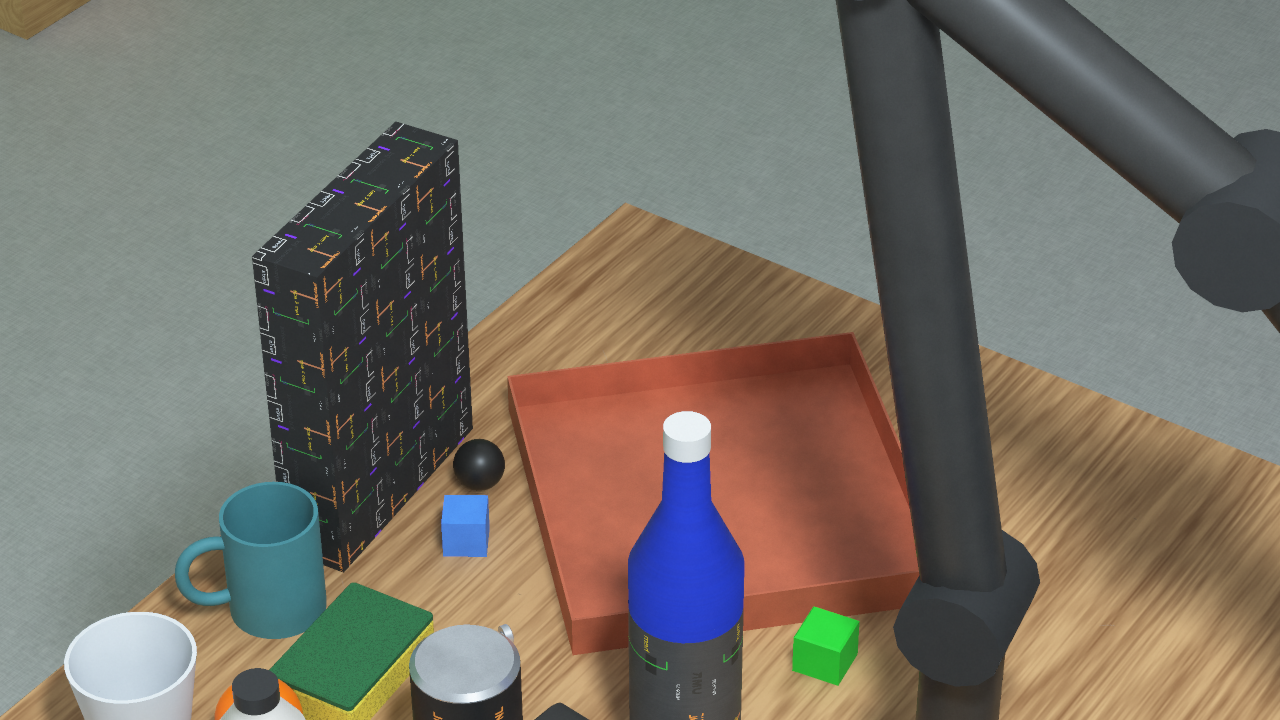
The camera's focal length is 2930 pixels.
Prompt: Taking the sponge at <353, 654> as the reference, how far behind it is the point at <127, 593> in depth, in cm?
Response: 138

Prompt: Please report the distance between the lens and the point at <1089, 433>. Answer in cm.
Response: 230

Prompt: Estimate how far from the lens the box at <368, 336> is. Answer in cm.
Response: 210

Prompt: Is the block at <465, 525> more distant from the camera than 160 cm? Write 1 for yes and 0 for no.
Response: 1

